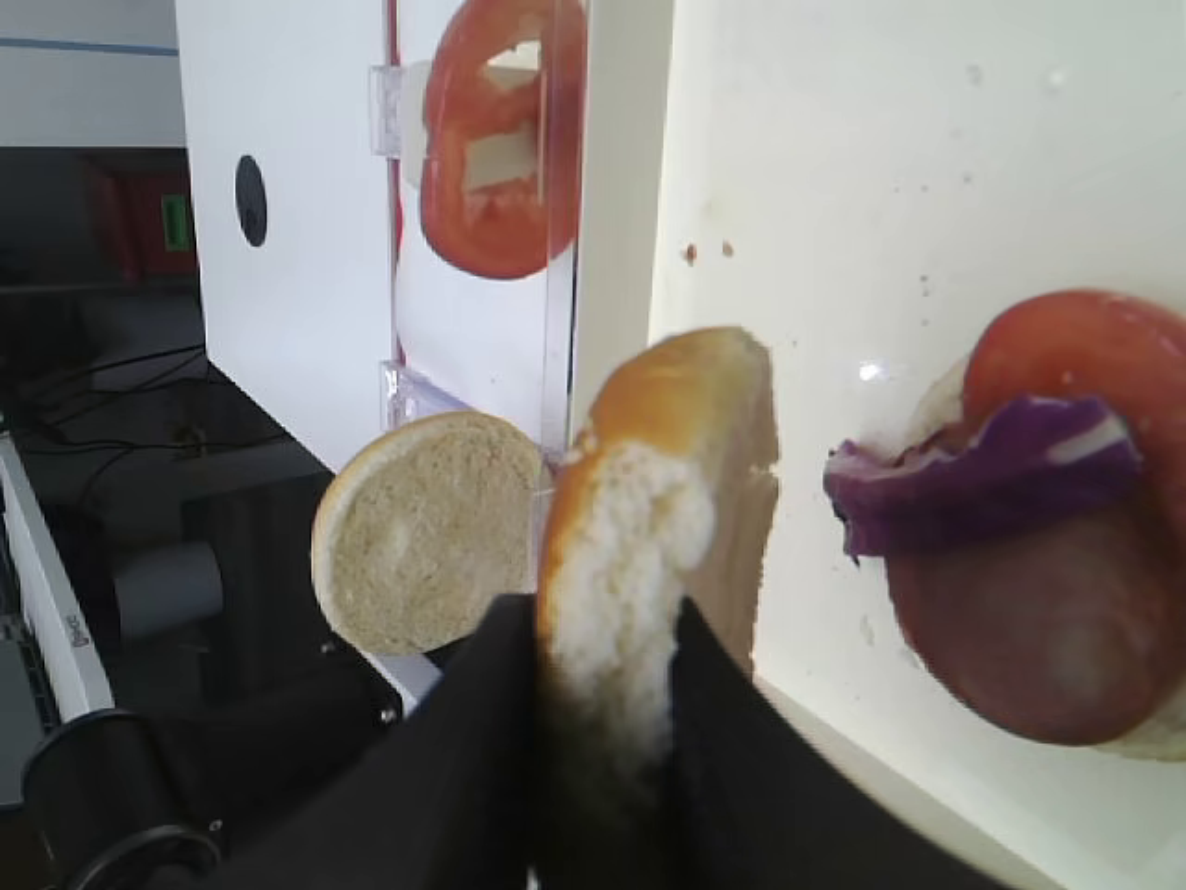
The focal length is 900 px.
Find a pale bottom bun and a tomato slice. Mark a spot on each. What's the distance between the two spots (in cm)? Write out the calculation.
Pale bottom bun: at (421, 529), depth ~ 31.6 cm
Tomato slice: at (495, 230), depth ~ 29.1 cm
Offset across the image ~ 10.3 cm
Depth offset = 31.6 - 29.1 = 2.5 cm
Total distance = sqrt(offset across the image**2 + depth offset**2) = sqrt(10.3**2 + 2.5**2) = 10.6 cm
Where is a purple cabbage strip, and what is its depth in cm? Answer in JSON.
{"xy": [1047, 458], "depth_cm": 15.2}
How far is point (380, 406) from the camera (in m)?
0.46
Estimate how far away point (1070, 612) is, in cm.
16.1
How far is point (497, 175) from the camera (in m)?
0.29
